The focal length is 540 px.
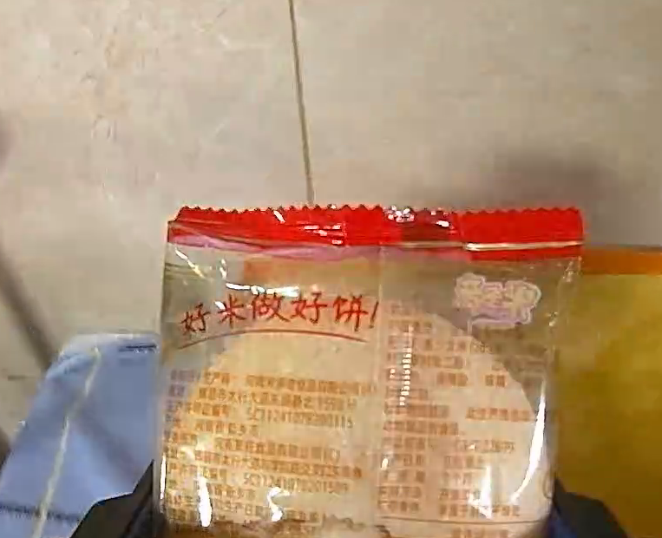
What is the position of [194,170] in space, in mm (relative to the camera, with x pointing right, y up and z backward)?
(-93, 68, -354)

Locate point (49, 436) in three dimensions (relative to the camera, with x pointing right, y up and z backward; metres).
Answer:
(-0.223, -0.126, -0.364)

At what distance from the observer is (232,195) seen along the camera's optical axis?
0.36 metres

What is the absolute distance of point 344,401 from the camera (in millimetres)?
82

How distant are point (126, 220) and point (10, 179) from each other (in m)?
0.11

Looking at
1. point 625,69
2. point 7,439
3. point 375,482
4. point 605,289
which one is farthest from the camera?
point 7,439

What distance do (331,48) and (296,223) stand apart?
242mm

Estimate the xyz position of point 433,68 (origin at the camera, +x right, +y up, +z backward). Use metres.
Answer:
(0.060, 0.121, -0.299)

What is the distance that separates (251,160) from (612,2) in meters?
0.25

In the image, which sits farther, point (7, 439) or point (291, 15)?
point (7, 439)

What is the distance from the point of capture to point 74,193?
37.0 cm

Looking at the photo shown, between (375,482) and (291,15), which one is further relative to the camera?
(291,15)

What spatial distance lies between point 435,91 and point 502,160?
6.6cm

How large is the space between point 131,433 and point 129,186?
0.590 ft

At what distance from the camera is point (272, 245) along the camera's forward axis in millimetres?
88

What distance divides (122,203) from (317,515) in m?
0.34

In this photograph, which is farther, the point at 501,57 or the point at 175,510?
the point at 501,57

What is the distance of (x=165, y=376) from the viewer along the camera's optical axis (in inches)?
3.37

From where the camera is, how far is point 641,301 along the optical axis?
321mm

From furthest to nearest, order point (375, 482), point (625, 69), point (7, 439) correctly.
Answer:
point (7, 439), point (625, 69), point (375, 482)

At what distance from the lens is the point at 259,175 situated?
13.92 inches

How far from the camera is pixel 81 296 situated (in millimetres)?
433

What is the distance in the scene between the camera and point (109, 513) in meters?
0.08
